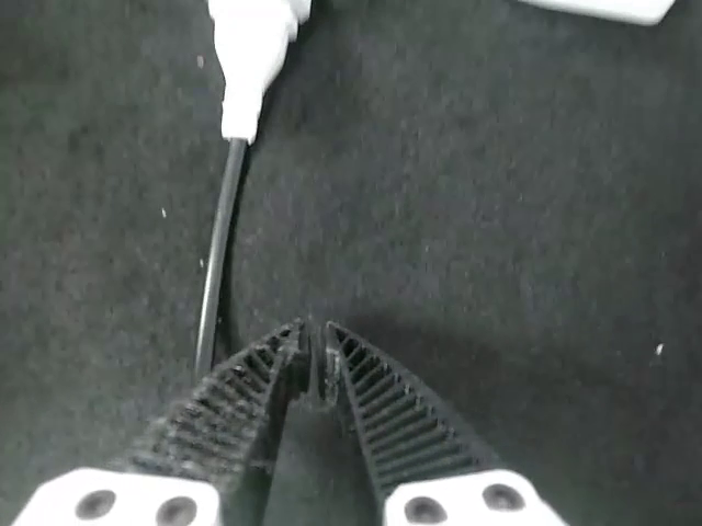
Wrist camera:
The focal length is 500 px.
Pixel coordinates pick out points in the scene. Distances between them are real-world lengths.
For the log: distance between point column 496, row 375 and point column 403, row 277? The distance is about 1.6 in.
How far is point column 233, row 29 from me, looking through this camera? 6.0 in or so.
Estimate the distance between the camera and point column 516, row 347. Its depth is about 5.9 in.
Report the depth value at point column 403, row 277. Depth: 6.0 in.
